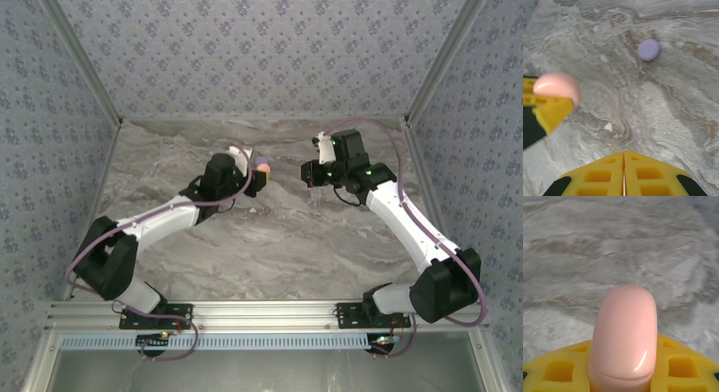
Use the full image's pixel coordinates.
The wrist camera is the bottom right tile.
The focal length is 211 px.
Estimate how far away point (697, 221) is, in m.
0.585
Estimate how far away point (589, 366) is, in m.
0.062
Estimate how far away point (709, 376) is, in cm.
6.0
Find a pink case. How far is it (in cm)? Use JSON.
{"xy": [624, 329], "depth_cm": 6.4}
